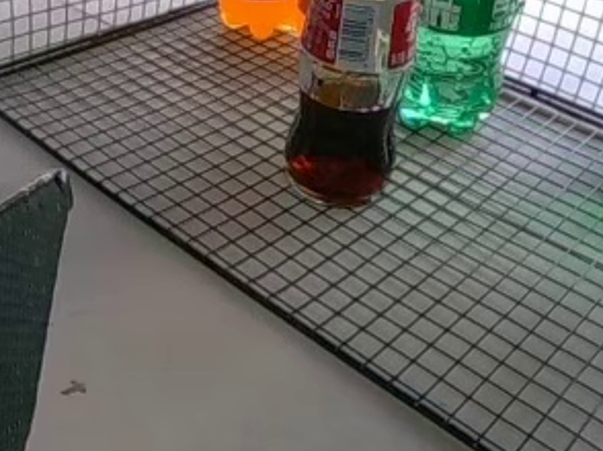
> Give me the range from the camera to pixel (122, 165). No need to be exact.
16 inches
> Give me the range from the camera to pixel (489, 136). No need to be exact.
18 inches
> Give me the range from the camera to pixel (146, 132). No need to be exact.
17 inches
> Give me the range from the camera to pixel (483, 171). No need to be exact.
17 inches
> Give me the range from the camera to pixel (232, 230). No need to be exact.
15 inches
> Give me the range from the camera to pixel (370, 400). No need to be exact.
12 inches
